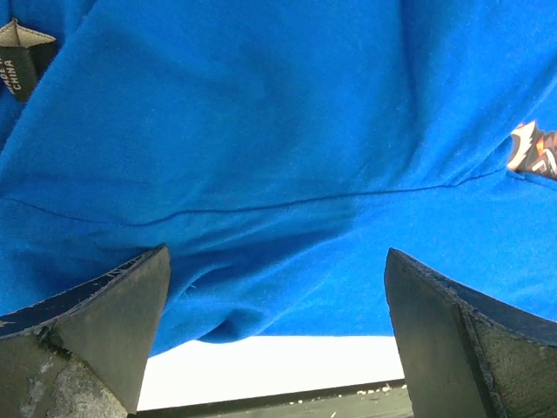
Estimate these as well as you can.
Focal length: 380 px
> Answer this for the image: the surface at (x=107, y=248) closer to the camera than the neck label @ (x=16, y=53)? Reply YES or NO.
NO
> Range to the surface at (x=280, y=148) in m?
0.138 m
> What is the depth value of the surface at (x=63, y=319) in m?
0.077 m
